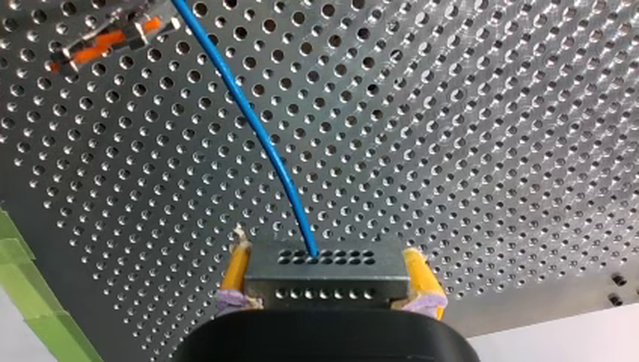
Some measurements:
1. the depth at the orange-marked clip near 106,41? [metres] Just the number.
0.146
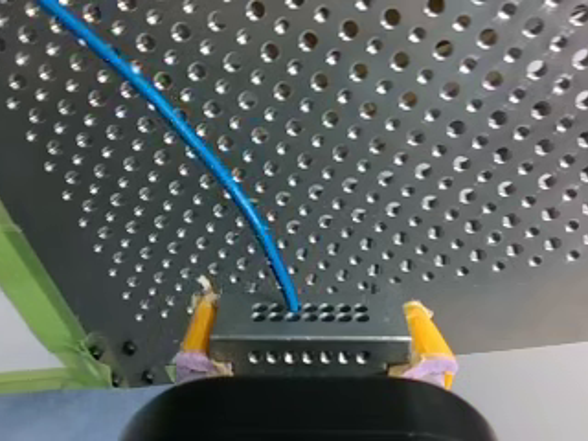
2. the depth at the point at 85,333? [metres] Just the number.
0.407
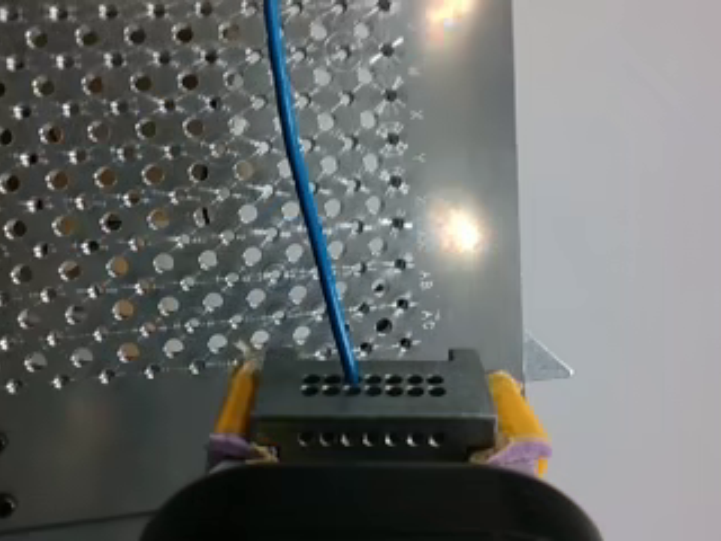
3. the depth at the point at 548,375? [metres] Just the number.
0.365
